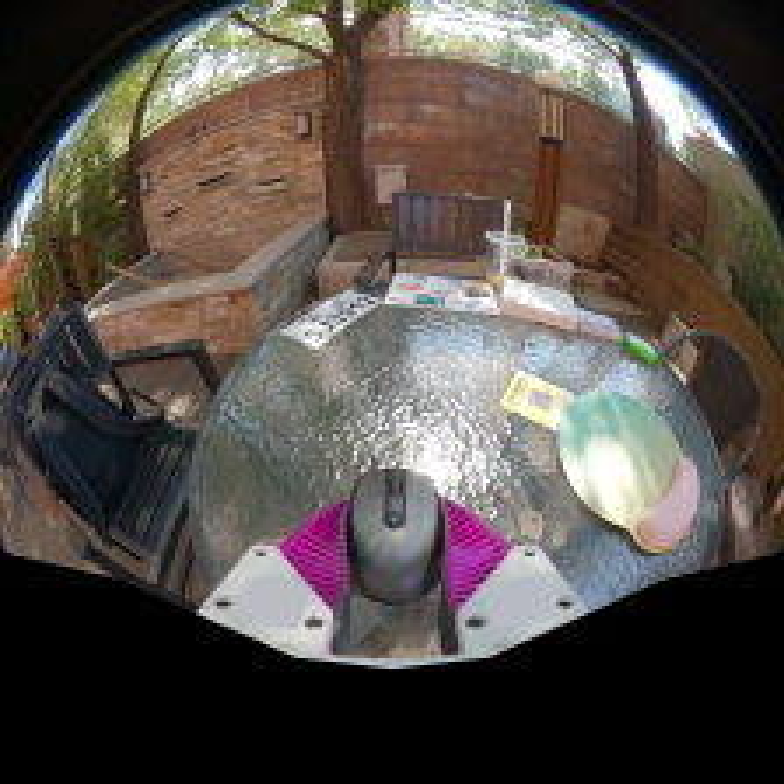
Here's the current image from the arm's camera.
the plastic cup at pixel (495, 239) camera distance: 53.9 cm
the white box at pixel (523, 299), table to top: 3.2 cm
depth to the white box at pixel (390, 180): 257.6 cm
